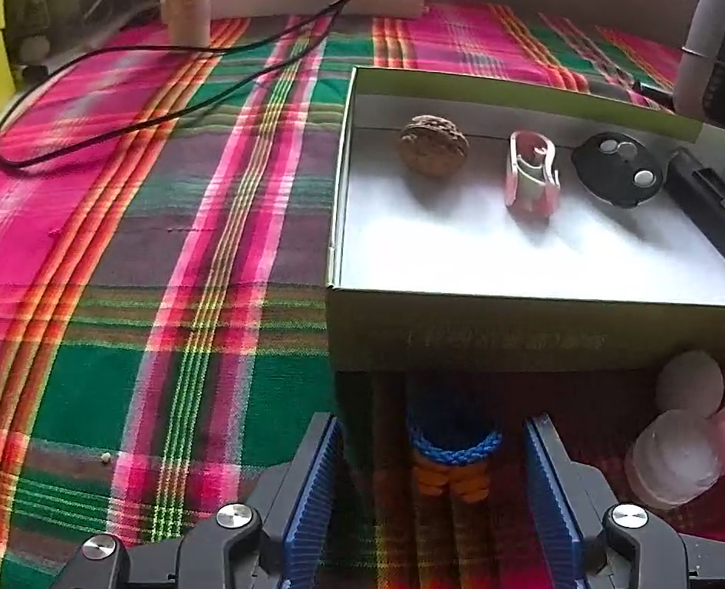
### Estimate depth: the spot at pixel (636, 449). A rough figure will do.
12cm

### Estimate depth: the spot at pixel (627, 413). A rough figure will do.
13cm

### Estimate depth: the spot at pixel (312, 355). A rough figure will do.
15cm

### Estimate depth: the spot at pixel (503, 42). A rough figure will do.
36cm

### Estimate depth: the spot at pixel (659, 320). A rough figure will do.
12cm

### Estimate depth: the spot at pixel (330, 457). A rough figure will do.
11cm

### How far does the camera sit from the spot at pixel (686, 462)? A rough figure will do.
10cm

